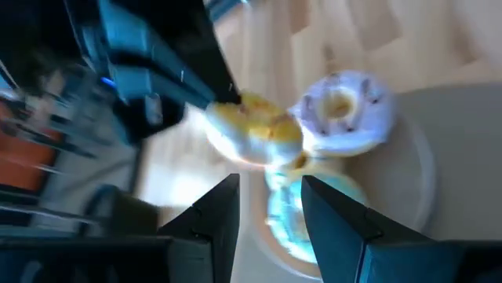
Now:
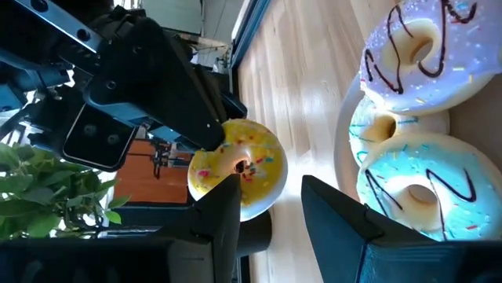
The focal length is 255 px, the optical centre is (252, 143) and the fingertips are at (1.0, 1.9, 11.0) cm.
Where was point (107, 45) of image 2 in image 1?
out of view
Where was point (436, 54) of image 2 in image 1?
[353, 116]
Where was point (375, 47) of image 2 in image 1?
[315, 96]
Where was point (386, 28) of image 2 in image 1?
[324, 86]
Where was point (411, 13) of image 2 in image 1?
[343, 83]
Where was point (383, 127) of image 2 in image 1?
[299, 158]
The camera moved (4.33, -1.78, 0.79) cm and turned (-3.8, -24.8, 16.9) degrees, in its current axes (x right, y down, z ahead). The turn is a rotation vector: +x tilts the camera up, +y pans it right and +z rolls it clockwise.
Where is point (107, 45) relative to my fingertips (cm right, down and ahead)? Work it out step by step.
Match in image 1: out of view, so can't triangulate
Depth by eye ≈ 13.3 cm
Right of the camera ≈ -7.7 cm
Down from the camera ≈ -5.2 cm
From the fingertips = (right, down, depth) - fingertips = (-7.7, -5.2, 13.3) - (1.0, 1.9, 11.0) = (-8.7, -7.1, 2.3) cm
Between the fingers? no
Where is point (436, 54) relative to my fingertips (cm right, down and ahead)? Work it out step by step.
Match in image 1: (353, 116)
Lens distortion: small
Corrected for the turn = (353, 116) rotated by (3.8, 24.8, -16.9) degrees = (499, 28)
Disparity in x = 499 - 436 = 63 px
Pixels from centre = 499 - 252 = 247 px
Depth = (focal length · move right - pixels from centre · move ahead) / disparity = (255 · 4.33 - 247 · 0.79) / 63 = (1104.15 - 195.13) / 63 = 909.02 / 63 = 14.4 cm
Right of the camera = (x - centre x) · depth / focal length = (436 - 252) · 14.4 / 255 = 10.4 cm
Down from the camera = (y - centre y) · depth / focal length = (54 - 143) · 14.4 / 255 = -5.0 cm
From the fingertips = (right, down, depth) - fingertips = (10.4, -5.0, 14.4) - (1.0, 1.9, 11.0) = (9.4, -6.9, 3.4) cm
Between the fingers? no
